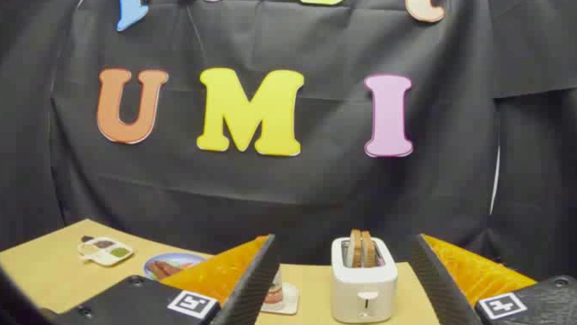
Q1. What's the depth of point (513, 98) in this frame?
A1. approx. 25.9 inches

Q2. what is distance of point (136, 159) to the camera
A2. approx. 33.7 inches

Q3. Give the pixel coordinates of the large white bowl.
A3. I can't find the large white bowl in this picture.

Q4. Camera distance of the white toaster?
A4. approx. 16.4 inches

